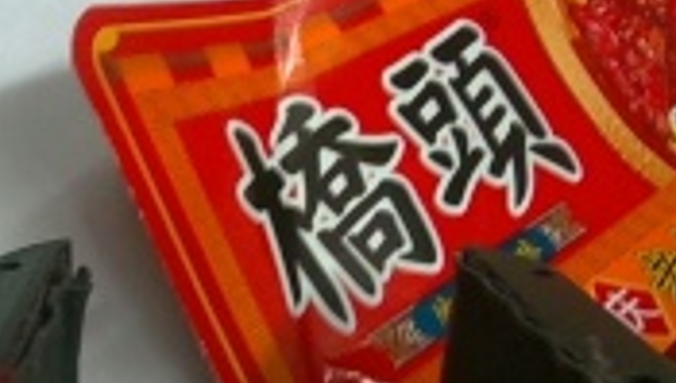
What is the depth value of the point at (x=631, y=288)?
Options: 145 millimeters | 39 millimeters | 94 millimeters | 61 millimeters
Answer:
145 millimeters
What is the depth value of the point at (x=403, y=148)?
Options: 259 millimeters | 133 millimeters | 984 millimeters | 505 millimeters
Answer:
133 millimeters
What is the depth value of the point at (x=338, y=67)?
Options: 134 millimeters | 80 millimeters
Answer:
134 millimeters
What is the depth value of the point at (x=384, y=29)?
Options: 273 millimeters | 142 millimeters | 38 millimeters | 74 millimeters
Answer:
142 millimeters
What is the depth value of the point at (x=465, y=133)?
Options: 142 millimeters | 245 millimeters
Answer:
142 millimeters
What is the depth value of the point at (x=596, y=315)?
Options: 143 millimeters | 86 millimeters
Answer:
86 millimeters
